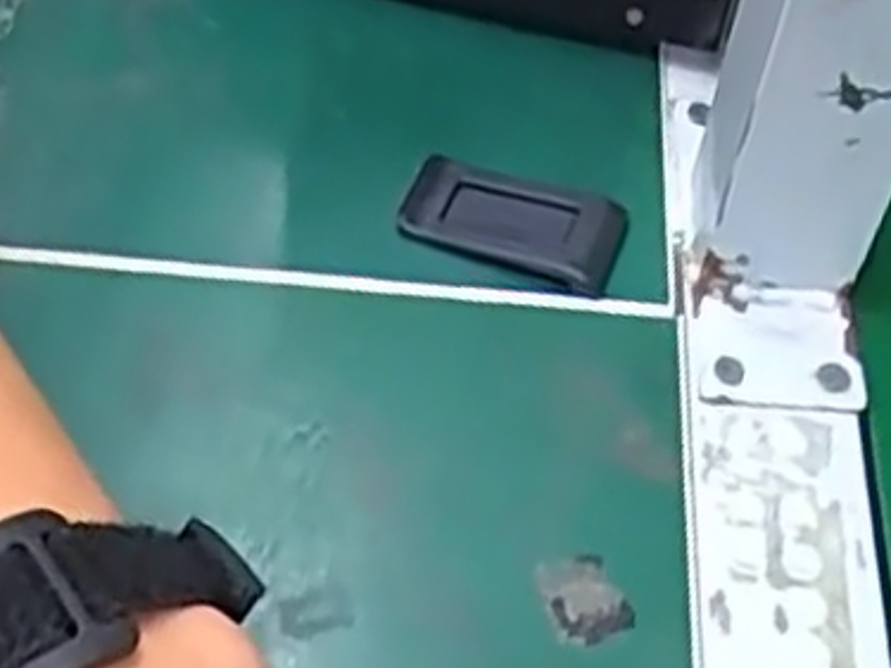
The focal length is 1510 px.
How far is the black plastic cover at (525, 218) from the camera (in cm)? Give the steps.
Endpoints: (410, 185), (618, 255)
Real span ≈ 5.7 cm
Span in pixels = √((618 - 410)² + (255 - 185)²) = 219 px
Distance = focal length · real span / span in pixels = 1510 · 5.7 / 219 = 39.3 cm
